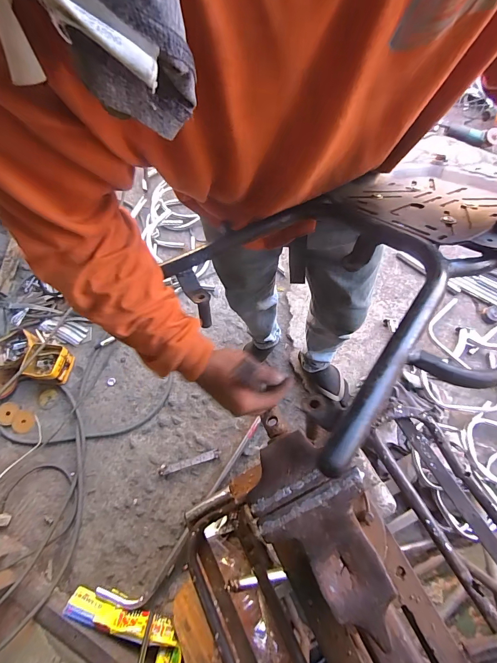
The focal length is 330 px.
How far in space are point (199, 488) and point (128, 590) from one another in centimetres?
31.0

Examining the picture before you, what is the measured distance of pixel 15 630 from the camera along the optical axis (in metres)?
0.781

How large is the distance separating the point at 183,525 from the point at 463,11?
1138 millimetres

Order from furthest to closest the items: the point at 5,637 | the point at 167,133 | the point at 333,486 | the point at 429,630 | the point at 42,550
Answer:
1. the point at 42,550
2. the point at 5,637
3. the point at 429,630
4. the point at 333,486
5. the point at 167,133

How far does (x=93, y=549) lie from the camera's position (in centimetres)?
93.9

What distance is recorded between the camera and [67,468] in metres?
1.032

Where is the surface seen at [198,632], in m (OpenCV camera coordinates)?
(-0.127, 0.771, 0.836)

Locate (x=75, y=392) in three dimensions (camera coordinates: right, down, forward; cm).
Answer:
(-58.8, 20.9, 111.2)

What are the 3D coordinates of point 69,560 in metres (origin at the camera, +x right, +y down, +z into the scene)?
(-0.499, 0.636, 0.908)

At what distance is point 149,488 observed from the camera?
1.017 meters

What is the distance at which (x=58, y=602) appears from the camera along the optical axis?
85.5 centimetres

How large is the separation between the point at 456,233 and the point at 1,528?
129.1 centimetres

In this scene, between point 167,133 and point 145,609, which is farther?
point 145,609

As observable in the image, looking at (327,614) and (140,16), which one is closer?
(140,16)

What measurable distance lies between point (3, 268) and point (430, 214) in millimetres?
1499

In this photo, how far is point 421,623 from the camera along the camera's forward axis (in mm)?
470

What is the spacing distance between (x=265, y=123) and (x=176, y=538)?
1.065 metres

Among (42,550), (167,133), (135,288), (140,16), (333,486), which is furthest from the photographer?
(42,550)

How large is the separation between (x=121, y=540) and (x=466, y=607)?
860 mm

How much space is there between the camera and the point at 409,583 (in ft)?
1.601

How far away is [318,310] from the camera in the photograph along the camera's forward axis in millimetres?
719

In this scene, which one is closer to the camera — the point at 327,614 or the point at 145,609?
the point at 327,614

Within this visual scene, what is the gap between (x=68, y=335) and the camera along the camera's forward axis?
3.888 ft
